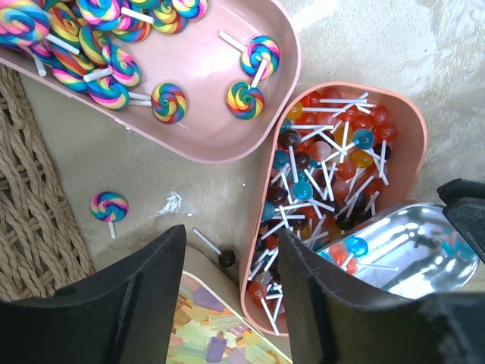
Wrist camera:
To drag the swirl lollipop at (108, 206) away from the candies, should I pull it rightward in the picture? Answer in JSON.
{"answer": "no"}
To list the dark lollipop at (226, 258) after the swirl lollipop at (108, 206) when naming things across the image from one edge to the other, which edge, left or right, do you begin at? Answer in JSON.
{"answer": "left"}
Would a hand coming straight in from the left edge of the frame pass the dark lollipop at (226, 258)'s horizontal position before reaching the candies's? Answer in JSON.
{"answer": "yes"}
